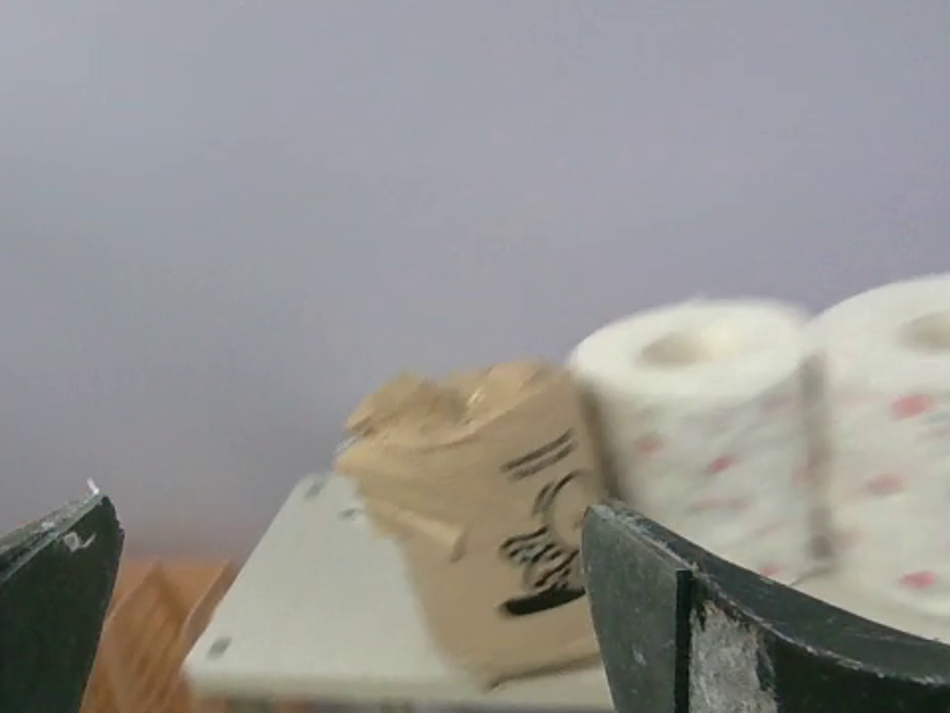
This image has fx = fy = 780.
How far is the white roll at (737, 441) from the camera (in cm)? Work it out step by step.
Actual span ≈ 8.8 cm
Endpoints: (605, 449), (810, 437)
Span in pixels = √((810 − 605)² + (449 − 437)²) = 205 px
Distance = focal length × actual span / span in pixels = 780 × 8.8 / 205 = 33.5 cm
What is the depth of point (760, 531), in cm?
35.4
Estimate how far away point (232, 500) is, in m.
0.688
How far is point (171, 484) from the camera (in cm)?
69.9
